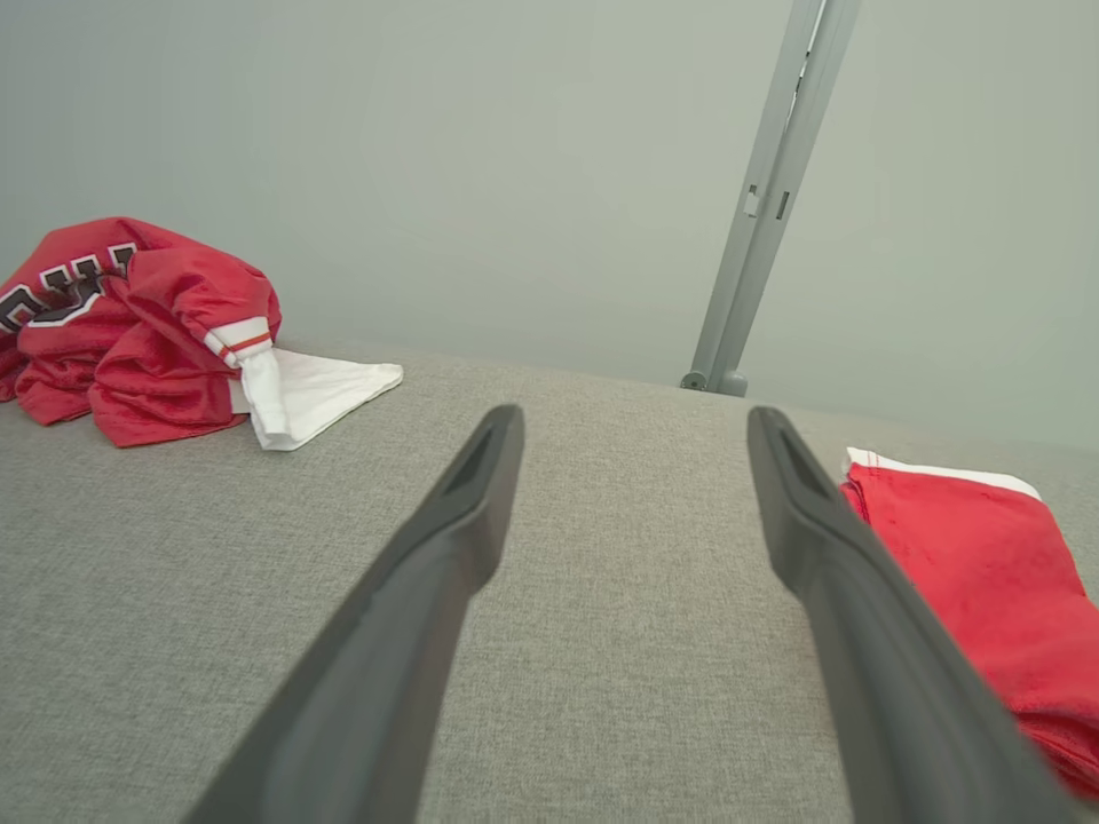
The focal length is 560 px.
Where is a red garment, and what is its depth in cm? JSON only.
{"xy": [111, 324], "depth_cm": 29.6}
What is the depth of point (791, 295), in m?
0.771
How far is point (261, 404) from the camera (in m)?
0.281
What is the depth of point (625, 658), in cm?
23.0
